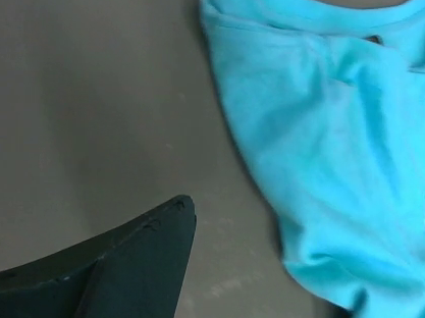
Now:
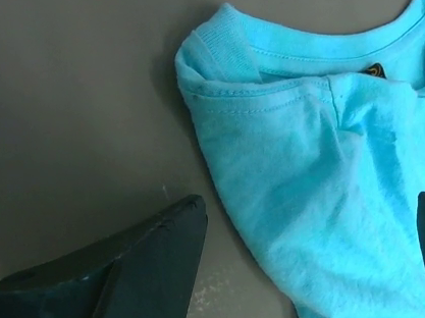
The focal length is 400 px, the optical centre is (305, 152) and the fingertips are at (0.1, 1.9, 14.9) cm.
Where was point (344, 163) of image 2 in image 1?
[329, 103]
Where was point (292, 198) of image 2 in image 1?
[282, 123]
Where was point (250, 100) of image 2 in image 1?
[254, 34]
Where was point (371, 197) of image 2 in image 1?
[356, 141]
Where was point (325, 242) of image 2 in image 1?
[307, 166]
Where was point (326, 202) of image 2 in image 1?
[312, 133]
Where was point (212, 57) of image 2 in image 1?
[228, 0]
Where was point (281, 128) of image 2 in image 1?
[277, 63]
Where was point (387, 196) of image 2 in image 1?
[374, 148]
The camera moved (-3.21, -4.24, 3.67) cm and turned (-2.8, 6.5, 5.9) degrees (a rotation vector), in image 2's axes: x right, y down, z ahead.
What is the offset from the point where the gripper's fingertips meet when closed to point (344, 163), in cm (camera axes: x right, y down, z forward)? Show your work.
In image 1: (329, 103)
Lens distortion: small
With the camera's turn undone = (329, 103) rotated by (2.8, -6.5, -5.9) degrees = (277, 83)
Shift in y = 83 − 163 = -80 px
Pixels from centre = 83 − 152 = -69 px
Depth = (focal length × move down − pixels from centre × move ahead) ÷ shift = (400 × (-4.24) − (-69) × 3.67) ÷ (-80) = (-1696 − (-253.23)) ÷ (-80) = -1442.77 ÷ (-80) = 18.0 cm
Right of the camera = (x − centre x) × depth ÷ focal length = (344 − 305) × 18.0 ÷ 400 = 1.8 cm
Down from the camera = (y − centre y) × depth ÷ focal length = (163 − 152) × 18.0 ÷ 400 = 0.5 cm
Offset = (right, down, depth) − fingertips = (1.8, 0.5, 18.0) − (0.1, 1.9, 14.9) = (1.7, -1.4, 3.1) cm
Between the fingers? no
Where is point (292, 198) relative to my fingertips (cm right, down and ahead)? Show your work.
In image 1: (282, 123)
Lens distortion: small
With the camera's turn undone = (282, 123) rotated by (2.8, -6.5, -5.9) degrees = (232, 108)
Shift in y = 108 − 198 = -90 px
Pixels from centre = 108 − 152 = -44 px
Depth = (focal length × move down − pixels from centre × move ahead) ÷ shift = (400 × (-4.24) − (-44) × 3.67) ÷ (-90) = (-1696 − (-161.48)) ÷ (-90) = -1534.52 ÷ (-90) = 17.1 cm
Right of the camera = (x − centre x) × depth ÷ focal length = (292 − 305) × 17.1 ÷ 400 = -0.6 cm
Down from the camera = (y − centre y) × depth ÷ focal length = (198 − 152) × 17.1 ÷ 400 = 2.0 cm
Offset = (right, down, depth) − fingertips = (-0.6, 2.0, 17.1) − (0.1, 1.9, 14.9) = (-0.7, 0.1, 2.2) cm
Between the fingers? maybe
